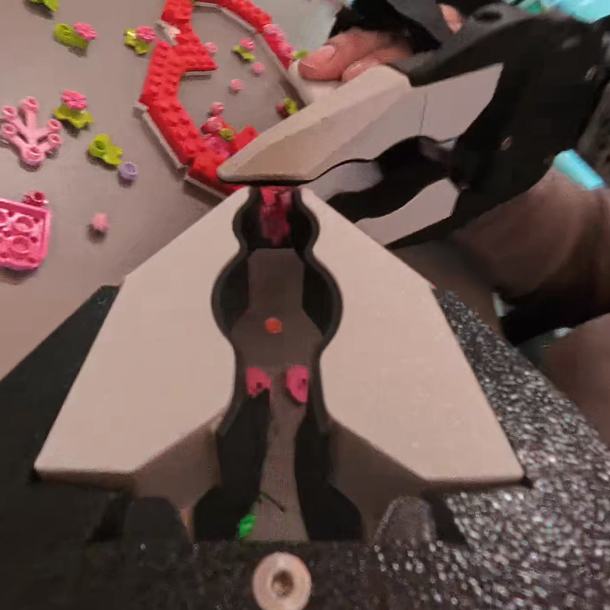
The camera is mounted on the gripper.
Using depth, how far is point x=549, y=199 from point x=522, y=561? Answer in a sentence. That's roughly 13.5 inches.
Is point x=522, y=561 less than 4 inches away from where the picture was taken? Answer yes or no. Yes.
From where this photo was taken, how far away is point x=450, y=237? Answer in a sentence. It's roughly 15.4 inches from the lens.
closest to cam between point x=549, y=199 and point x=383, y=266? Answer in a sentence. I'd say point x=383, y=266.
